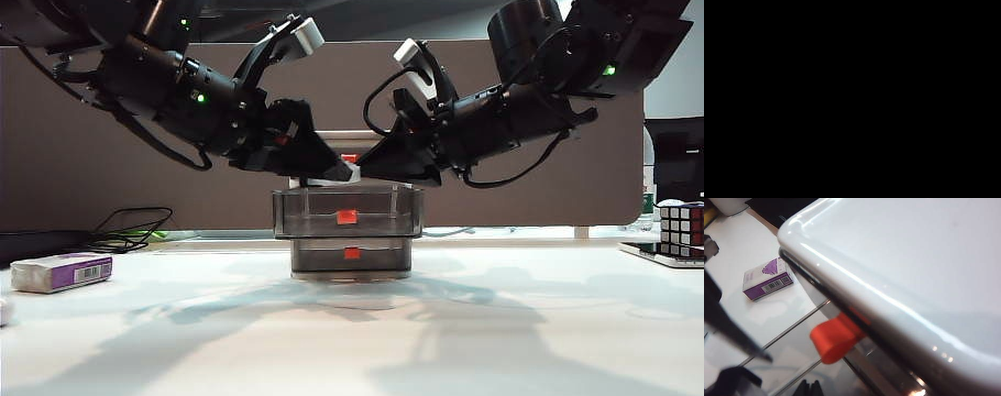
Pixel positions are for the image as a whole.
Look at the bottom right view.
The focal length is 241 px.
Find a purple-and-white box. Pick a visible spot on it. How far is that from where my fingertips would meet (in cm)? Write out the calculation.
Where the fingertips would meet: pixel (811, 390), depth ≈ 9.6 cm
Purple-and-white box: pixel (767, 280), depth ≈ 36.8 cm
Forward = object depth - fingertip depth = 36.8 - 9.6 = 27.2 cm
Right of the fingertips ≈ -9.1 cm
Down from the fingertips ≈ -6.1 cm
Straight-line distance = sqrt(forward^2 + right^2 + down^2) = sqrt(27.2^2 + (-9.1)^2 + (-6.1)^2) = 29.3 cm
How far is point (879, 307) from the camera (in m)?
0.070
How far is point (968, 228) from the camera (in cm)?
7.9
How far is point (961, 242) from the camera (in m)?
0.075
